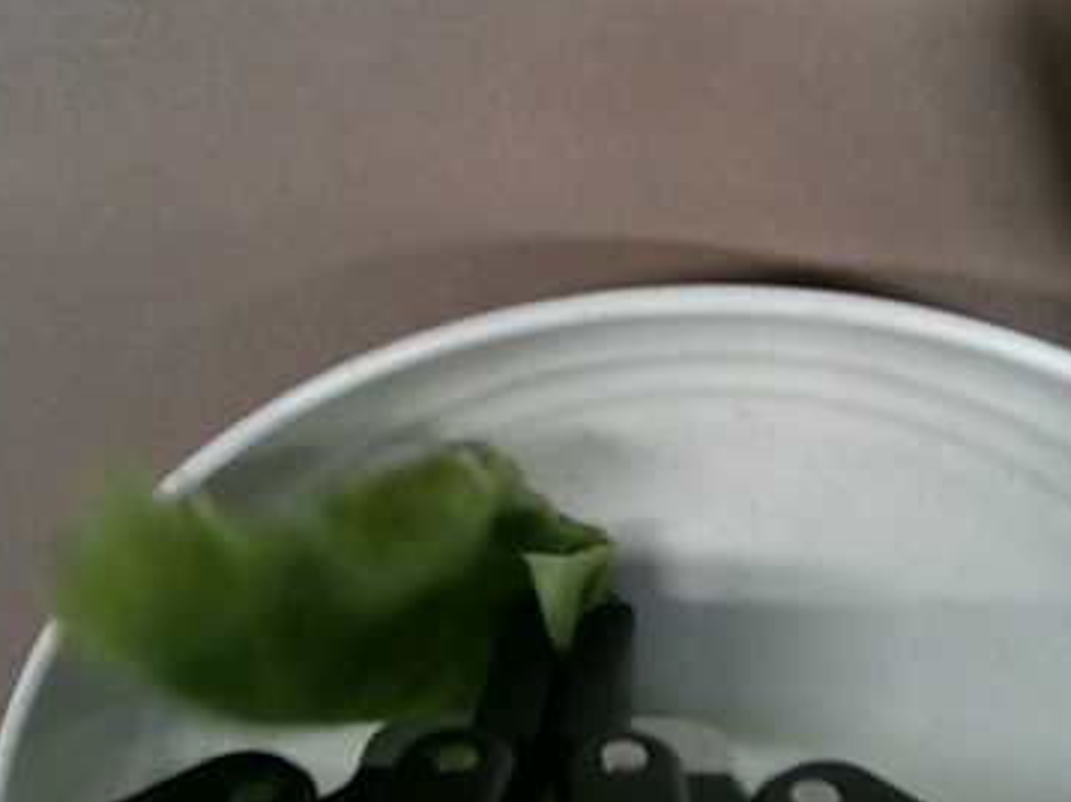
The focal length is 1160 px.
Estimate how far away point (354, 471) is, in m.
0.146
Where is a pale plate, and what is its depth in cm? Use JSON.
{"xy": [1021, 525], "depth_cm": 14.6}
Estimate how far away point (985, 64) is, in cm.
13.8
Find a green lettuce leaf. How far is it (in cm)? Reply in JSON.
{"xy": [288, 591], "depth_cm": 13.2}
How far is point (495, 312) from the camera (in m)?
0.138
